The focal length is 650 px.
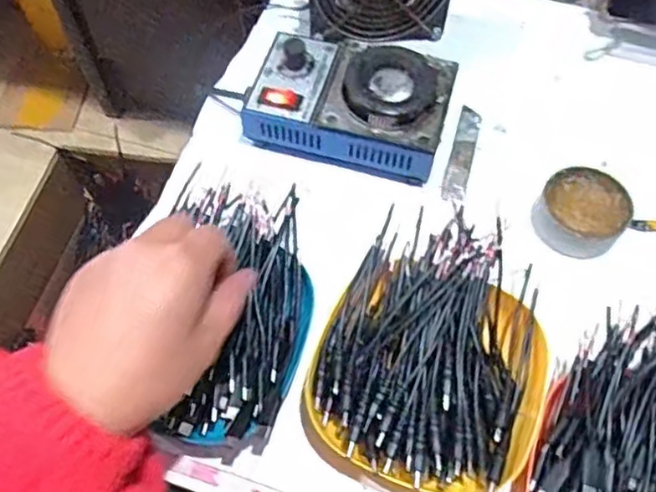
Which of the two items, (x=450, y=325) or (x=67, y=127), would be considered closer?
(x=450, y=325)

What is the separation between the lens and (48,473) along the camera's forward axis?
0.860 feet

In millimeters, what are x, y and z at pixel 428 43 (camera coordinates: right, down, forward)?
(89, -179, 574)

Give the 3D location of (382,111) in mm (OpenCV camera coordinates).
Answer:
(40, -99, 478)

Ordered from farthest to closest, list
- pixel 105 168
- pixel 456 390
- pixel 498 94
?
pixel 105 168 → pixel 498 94 → pixel 456 390

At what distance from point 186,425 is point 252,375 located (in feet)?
0.159

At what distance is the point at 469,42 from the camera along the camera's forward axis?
22.41 inches

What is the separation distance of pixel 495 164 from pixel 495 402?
0.203 m

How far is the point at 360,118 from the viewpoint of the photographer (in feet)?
1.575

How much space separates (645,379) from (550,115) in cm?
24.2

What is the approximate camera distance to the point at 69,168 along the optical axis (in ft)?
2.794

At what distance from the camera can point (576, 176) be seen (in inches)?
18.96

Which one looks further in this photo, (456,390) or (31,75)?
(31,75)

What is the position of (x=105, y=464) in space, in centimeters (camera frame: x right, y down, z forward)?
(-9.5, 9.4, 27.7)

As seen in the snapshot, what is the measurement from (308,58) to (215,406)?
0.277 m

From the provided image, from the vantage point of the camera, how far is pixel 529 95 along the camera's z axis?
54.7 centimetres

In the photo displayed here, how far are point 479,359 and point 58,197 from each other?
2.153ft

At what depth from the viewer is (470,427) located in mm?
381

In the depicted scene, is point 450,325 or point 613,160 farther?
point 613,160

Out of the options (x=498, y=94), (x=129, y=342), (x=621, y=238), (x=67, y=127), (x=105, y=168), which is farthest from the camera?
(x=67, y=127)

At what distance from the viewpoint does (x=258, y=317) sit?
16.03 inches

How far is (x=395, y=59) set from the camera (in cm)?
48.3

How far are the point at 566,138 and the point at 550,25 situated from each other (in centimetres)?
12.8
